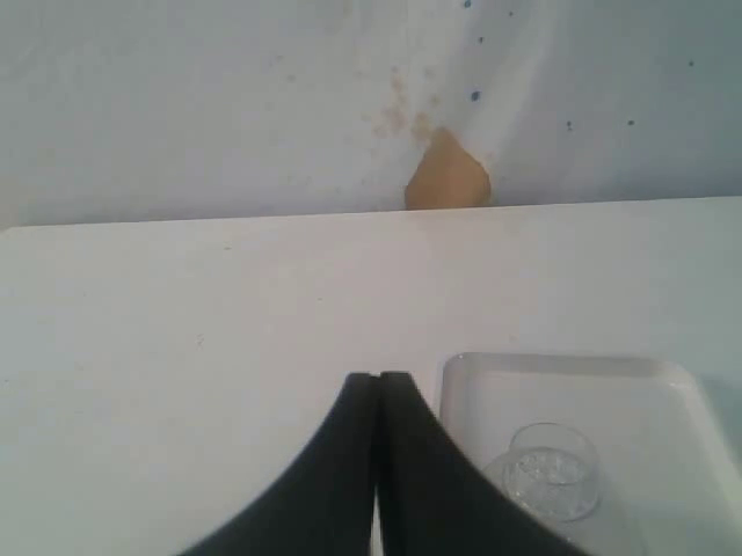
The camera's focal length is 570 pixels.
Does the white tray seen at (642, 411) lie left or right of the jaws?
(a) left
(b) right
(b)
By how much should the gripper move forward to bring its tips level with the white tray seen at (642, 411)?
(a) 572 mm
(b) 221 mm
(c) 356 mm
(b)
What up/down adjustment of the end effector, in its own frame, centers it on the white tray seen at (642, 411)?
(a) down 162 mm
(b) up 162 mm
(a)
